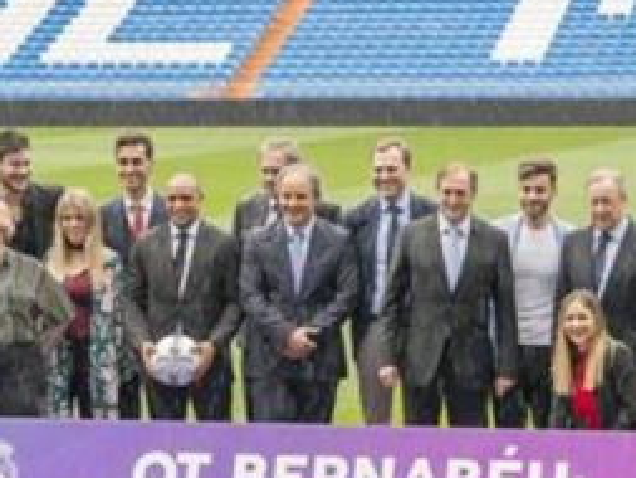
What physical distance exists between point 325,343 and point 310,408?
426 mm

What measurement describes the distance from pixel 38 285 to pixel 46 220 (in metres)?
1.41

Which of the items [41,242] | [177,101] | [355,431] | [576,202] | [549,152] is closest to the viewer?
[355,431]

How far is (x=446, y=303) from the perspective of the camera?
12.7 metres

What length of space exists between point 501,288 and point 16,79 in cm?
3409

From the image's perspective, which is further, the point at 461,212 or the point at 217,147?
the point at 217,147

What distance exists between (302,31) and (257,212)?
34099 millimetres

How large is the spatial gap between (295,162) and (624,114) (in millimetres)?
28999

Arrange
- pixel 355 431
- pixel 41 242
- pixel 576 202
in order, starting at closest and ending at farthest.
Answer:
pixel 355 431 → pixel 41 242 → pixel 576 202

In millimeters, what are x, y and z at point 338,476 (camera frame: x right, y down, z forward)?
(90, 1061, 11477)

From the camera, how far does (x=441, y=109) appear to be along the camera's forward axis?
42.5 m

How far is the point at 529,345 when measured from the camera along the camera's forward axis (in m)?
12.8

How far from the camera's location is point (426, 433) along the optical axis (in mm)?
11498

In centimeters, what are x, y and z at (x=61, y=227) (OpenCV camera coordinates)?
(-128, -6, 1286)

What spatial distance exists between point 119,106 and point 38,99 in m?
1.58

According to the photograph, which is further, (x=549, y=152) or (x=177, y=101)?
(x=177, y=101)

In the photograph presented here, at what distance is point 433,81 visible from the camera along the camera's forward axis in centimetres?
4411

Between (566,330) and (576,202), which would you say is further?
(576,202)

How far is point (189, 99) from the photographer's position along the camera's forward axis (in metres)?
43.9

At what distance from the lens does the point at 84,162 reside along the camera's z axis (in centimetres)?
3478

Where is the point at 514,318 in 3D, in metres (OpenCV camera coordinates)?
(0.97, 0.39, 12.75)

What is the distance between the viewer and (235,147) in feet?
126

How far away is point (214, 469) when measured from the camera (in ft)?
38.1
